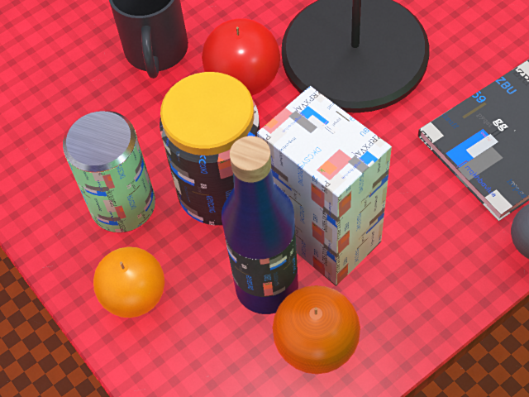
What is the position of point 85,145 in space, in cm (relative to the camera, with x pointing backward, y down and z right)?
(-84.8, -4.7, -15.9)

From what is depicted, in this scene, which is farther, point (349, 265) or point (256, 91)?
point (256, 91)

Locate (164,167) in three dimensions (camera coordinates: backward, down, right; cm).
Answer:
(-97.7, -3.2, -10.3)

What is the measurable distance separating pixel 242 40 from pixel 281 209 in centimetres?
26.1

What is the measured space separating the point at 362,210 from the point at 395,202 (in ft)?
0.43

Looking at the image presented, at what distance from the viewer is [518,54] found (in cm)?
102.4

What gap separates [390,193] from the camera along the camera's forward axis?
3.105ft

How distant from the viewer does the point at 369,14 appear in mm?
1039

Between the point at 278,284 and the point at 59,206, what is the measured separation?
0.26 m

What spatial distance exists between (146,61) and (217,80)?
0.473 ft

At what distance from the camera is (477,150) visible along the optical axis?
3.116 ft

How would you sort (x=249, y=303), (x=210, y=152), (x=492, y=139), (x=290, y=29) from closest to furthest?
(x=210, y=152)
(x=249, y=303)
(x=492, y=139)
(x=290, y=29)

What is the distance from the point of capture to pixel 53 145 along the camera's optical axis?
998 mm

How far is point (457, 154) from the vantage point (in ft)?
3.11

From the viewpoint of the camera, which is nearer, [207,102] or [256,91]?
[207,102]

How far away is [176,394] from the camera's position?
0.85m

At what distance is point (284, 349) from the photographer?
0.82m
